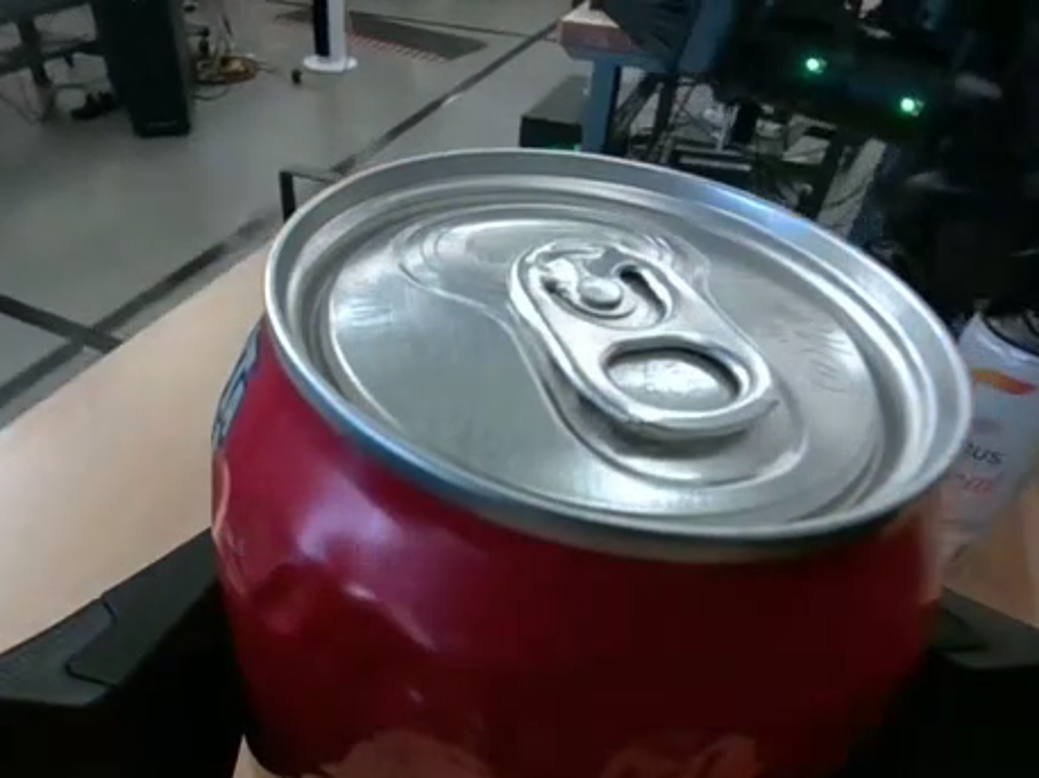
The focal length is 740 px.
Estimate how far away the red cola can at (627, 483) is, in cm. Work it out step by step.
Physical span ≈ 6.4 cm
Edge pixels: (214, 483), (935, 483)
Apparent span = 935 - 214 = 721 px
Depth = focal length * physical span / apparent span = 740 * 6.4 / 721 = 6.6 cm
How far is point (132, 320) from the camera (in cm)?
212.1
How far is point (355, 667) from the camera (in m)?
0.062
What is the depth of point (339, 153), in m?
3.114
